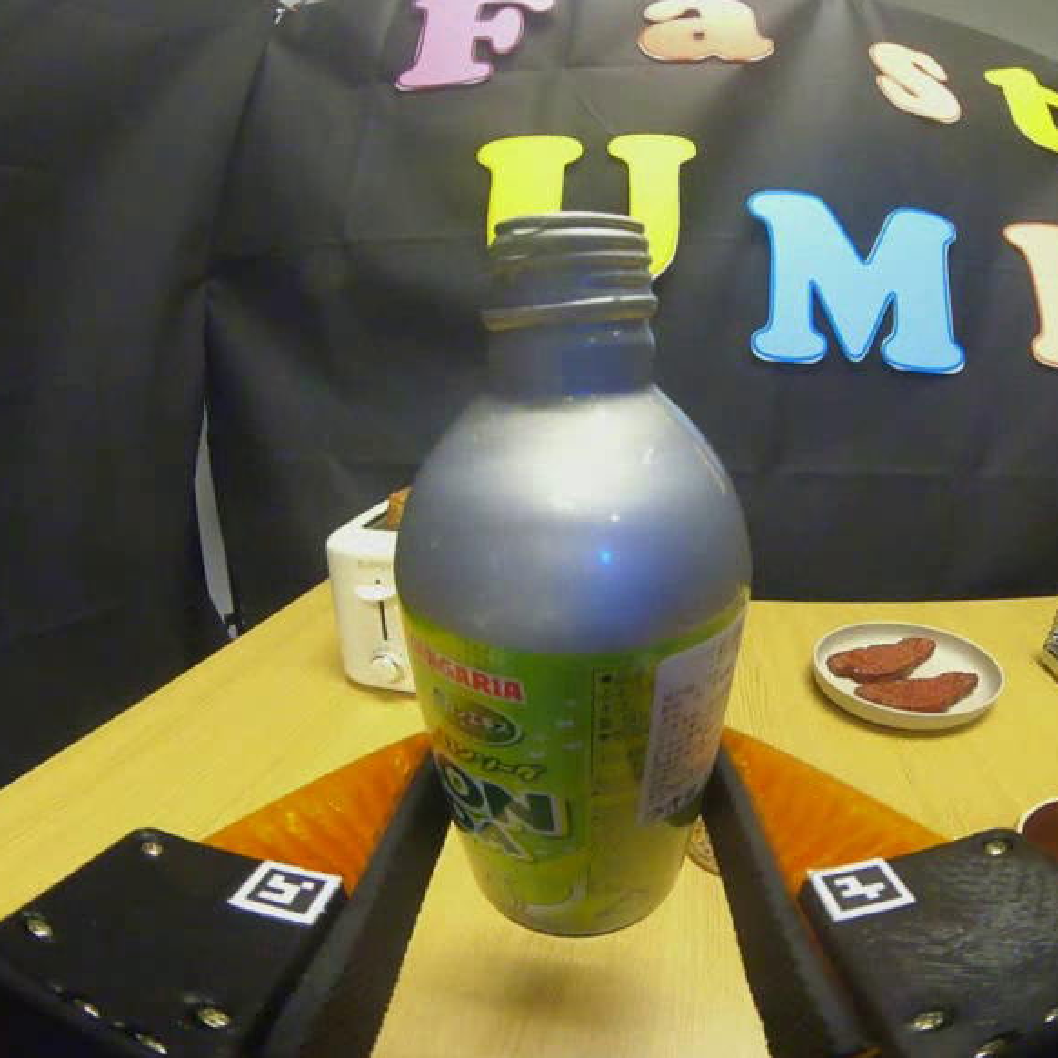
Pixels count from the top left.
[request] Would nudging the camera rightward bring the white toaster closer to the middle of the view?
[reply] no
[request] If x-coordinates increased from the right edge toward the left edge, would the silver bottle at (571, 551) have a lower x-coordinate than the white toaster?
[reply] yes
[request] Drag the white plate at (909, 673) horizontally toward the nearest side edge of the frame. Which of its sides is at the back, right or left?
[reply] left
